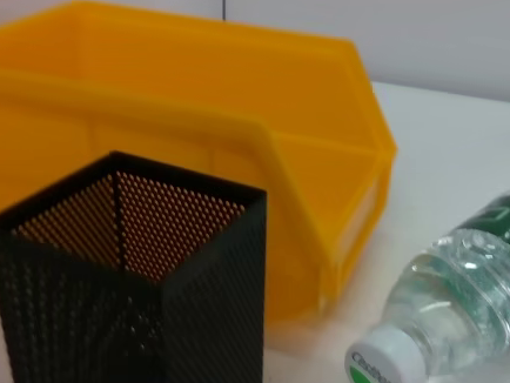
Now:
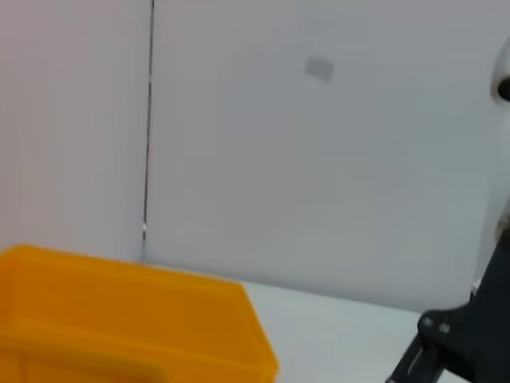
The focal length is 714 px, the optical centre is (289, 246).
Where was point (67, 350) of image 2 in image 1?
[143, 106]
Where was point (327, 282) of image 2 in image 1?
[438, 74]
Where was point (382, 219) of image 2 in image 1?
out of view
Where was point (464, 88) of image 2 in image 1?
out of view
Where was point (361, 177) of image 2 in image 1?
out of view
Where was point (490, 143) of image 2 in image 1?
out of view
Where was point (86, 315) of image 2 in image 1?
[164, 88]
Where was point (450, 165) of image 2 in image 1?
out of view
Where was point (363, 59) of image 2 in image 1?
out of view
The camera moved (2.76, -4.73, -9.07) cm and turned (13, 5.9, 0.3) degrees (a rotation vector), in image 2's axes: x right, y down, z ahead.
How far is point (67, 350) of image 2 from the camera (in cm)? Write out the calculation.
Match in image 1: (143, 106)
Lens distortion: small
Without the rotation = (143, 106) rotated by (-13, -5.9, -0.3) degrees = (67, 269)
Parallax in y = 269 - 350 = -81 px
Pixels from centre = 269 - 246 = 23 px
Depth = (focal length * move down - pixels from centre * move ahead) / parallax = (714 * (-4.73) - 23 * (-9.07)) / (-81) = (-3377.22 - (-208.61)) / (-81) = -3168.61 / (-81) = 39.1 cm
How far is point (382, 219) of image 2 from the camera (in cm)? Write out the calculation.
Match in image 1: out of view, so can't triangulate
Depth ~ 80.7 cm
